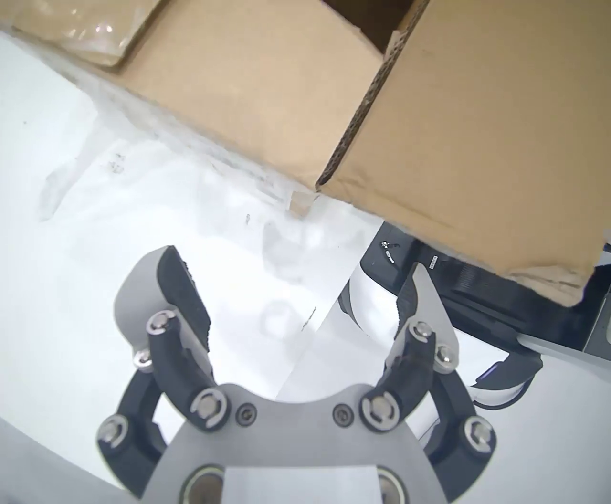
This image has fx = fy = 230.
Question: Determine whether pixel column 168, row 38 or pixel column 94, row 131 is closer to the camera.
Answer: pixel column 168, row 38

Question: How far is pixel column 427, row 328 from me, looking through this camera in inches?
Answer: 3.3

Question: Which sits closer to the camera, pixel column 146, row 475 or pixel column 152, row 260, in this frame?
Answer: pixel column 146, row 475

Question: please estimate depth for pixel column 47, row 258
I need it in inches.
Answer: 10.3

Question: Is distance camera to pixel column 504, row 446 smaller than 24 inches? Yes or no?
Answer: No.

